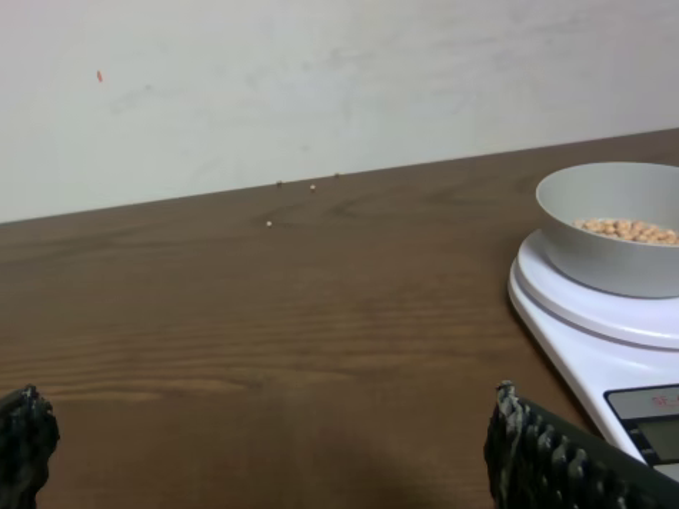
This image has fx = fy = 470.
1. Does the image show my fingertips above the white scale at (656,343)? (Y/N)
N
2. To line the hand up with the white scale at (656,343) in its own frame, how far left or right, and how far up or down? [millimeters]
right by 220 mm; down by 88 mm
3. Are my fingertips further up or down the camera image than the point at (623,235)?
down
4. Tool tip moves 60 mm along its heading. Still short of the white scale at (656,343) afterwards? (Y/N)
Y
